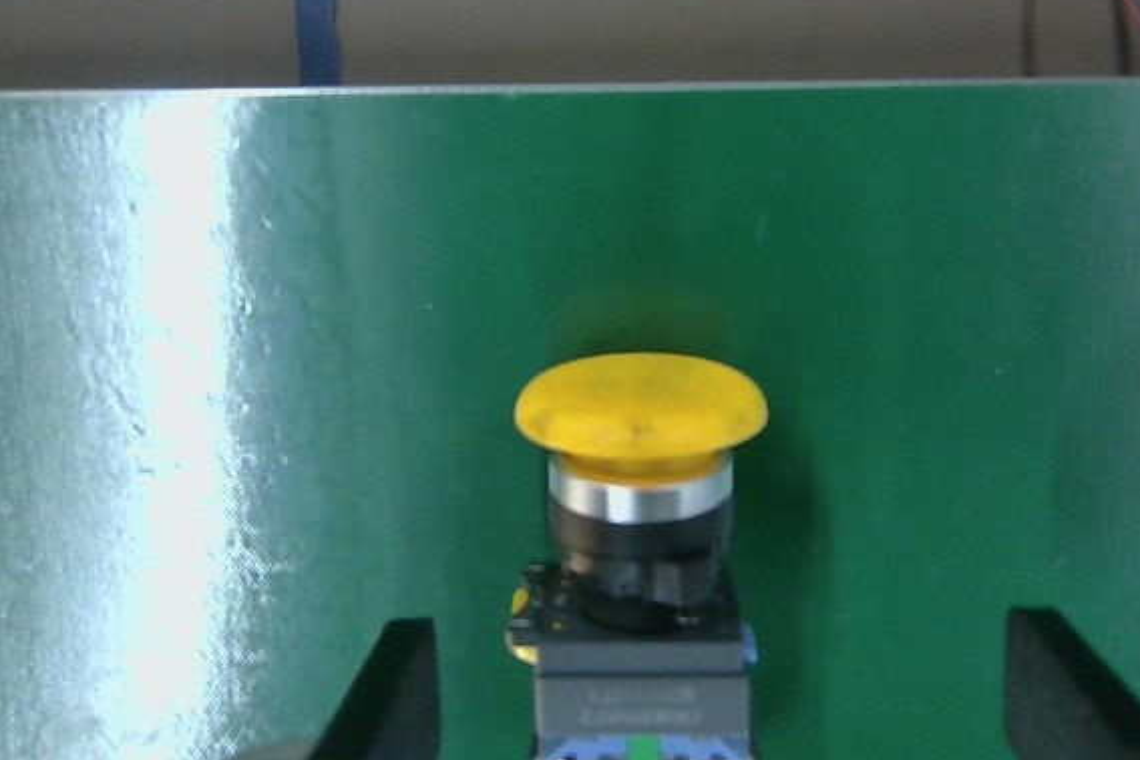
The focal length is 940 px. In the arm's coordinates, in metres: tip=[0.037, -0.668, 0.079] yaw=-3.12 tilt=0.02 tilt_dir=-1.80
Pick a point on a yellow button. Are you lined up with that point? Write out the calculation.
Yellow button: pixel (630, 417)
Spot straight below the gripper: (714, 632)
Error right in the image ≈ -0.013 m
Error up in the image ≈ 0.040 m
Image right, in the arm's axes = (cos(yaw), sin(yaw)) = (cos(-3.12), sin(-3.12)) = (-1.000, -0.022)
Image up, in the arm's axes = (-sin(yaw), cos(yaw)) = (0.022, -1.000)
Move = error right * image right + error up * image up = -0.013 * (-1.000, -0.022) + 0.040 * (0.022, -1.000) = (0.014, -0.040) m
Goal = tip + move = (0.037, -0.668) + (0.014, -0.040) = (0.051, -0.708) m
Distance to move = sqrt(0.014^2 + (-0.040)^2) = 0.042 m
Lined up (within 0.02 m)? 0.042 >= 0.02, so no
